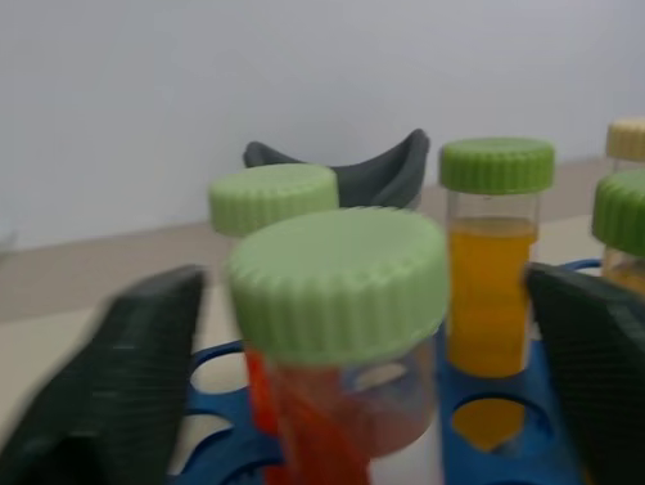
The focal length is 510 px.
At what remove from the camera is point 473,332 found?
0.168 meters

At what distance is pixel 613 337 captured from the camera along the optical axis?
73 mm

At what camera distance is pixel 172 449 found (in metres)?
0.077

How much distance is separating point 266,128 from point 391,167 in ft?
0.460

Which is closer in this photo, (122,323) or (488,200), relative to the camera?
(122,323)

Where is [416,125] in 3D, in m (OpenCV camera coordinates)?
(0.111, -0.138, 0.601)

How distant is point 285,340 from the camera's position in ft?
0.227

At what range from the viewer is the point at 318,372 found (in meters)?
0.076

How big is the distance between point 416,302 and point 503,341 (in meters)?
0.108

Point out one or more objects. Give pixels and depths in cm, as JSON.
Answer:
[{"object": "red tube", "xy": [338, 366], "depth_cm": 7.1}]

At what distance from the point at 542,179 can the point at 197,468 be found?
0.419ft

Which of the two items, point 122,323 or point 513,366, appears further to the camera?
point 513,366

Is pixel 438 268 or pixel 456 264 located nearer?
pixel 438 268

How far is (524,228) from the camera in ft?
0.508

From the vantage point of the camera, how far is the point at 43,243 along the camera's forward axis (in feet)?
1.681

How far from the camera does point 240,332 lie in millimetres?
75

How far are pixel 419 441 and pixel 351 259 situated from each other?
1.41 inches

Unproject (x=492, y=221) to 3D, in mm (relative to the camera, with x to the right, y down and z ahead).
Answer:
(51, -6, 152)
